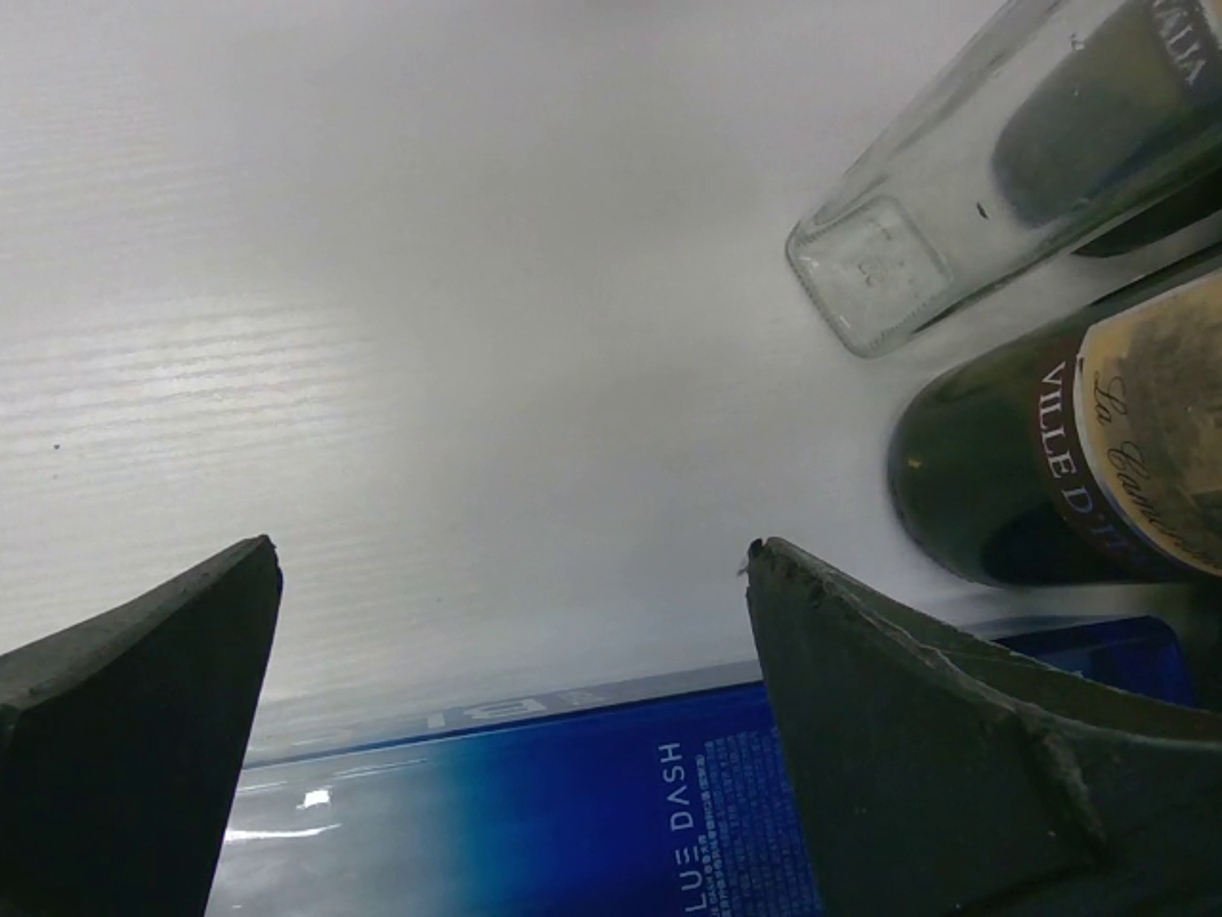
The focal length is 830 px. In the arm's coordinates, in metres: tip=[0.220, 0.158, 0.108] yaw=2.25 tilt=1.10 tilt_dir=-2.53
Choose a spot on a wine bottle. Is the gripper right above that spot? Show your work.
Wine bottle: at (1110, 457)
Going straight down, the gripper lands at: (465, 588)
Offset right in the image ≈ 0.133 m
Offset up in the image ≈ 0.023 m
Image right, in the arm's axes = (cos(yaw), sin(yaw)) = (cos(2.25), sin(2.25)) = (-0.628, 0.778)
Image up, in the arm's axes = (-sin(yaw), cos(yaw)) = (-0.778, -0.628)
Move = offset right × image right + offset up × image up = 0.133 × (-0.628, 0.778) + 0.023 × (-0.778, -0.628) = (-0.101, 0.089) m
Goal = tip + move = (0.220, 0.158) + (-0.101, 0.089) = (0.119, 0.247) m
Length of the move = √((-0.101)² + 0.089²) = 0.135 m
Lined up (within 0.02 m)? 0.135 ≥ 0.02, so no
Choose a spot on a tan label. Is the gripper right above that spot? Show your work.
Tan label: at (1205, 367)
Going straight down, the gripper lands at: (465, 588)
Offset right in the image ≈ 0.131 m
Offset up in the image ≈ 0.035 m
Image right, in the arm's axes = (cos(yaw), sin(yaw)) = (cos(2.25), sin(2.25)) = (-0.628, 0.778)
Image up, in the arm's axes = (-sin(yaw), cos(yaw)) = (-0.778, -0.628)
Move = offset right × image right + offset up × image up = 0.131 × (-0.628, 0.778) + 0.035 × (-0.778, -0.628) = (-0.109, 0.080) m
Goal = tip + move = (0.220, 0.158) + (-0.109, 0.080) = (0.111, 0.238) m
Length of the move = √((-0.109)² + 0.080²) = 0.135 m
Lined up (within 0.02 m)? 0.135 ≥ 0.02, so no
